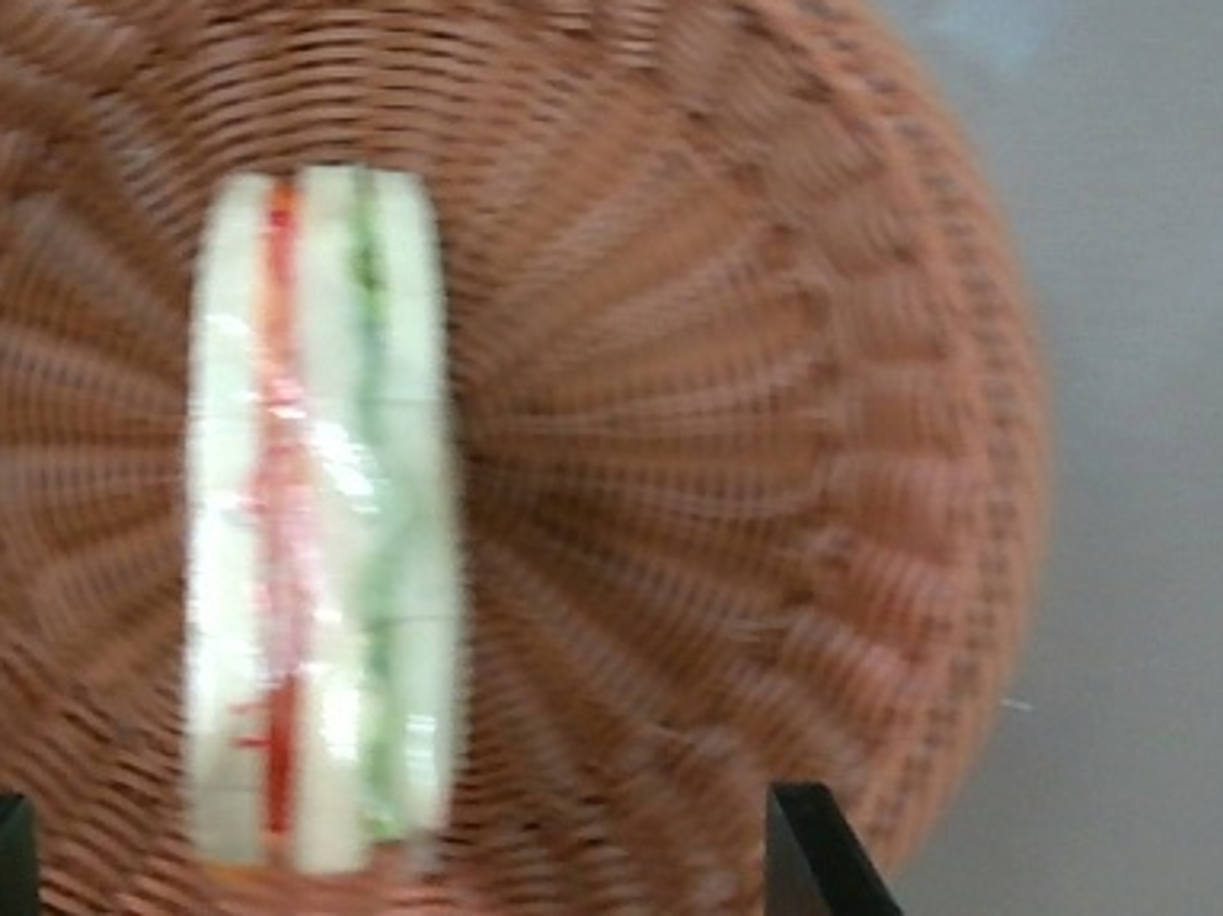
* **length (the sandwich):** 13.9 cm
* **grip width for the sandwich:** 5.1 cm
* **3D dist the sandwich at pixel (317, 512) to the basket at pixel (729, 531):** 11.6 cm
